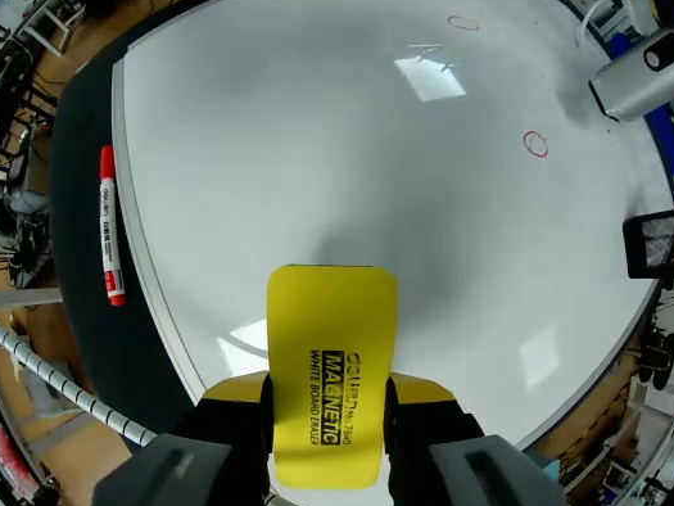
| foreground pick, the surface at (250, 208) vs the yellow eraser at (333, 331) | The yellow eraser at (333, 331). |
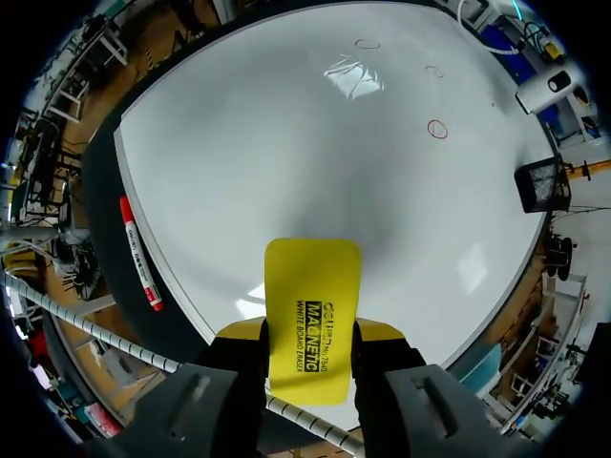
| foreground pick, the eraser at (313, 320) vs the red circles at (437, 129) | The eraser. |
